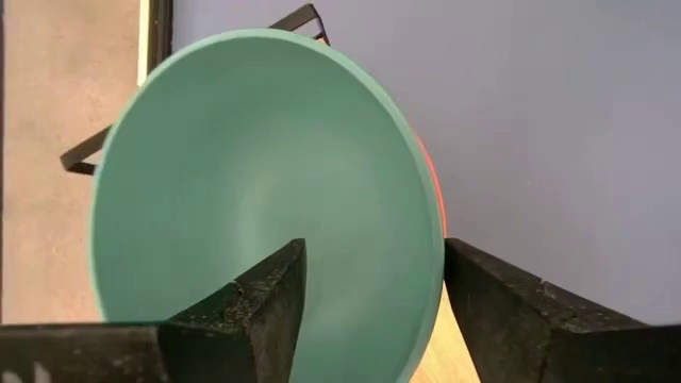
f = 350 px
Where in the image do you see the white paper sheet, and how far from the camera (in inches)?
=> The camera can't see the white paper sheet from here.
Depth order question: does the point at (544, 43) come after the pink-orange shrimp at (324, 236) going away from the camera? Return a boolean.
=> The camera can't see the pink-orange shrimp from here.
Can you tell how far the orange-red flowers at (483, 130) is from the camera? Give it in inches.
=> This photo doesn't show any orange-red flowers.
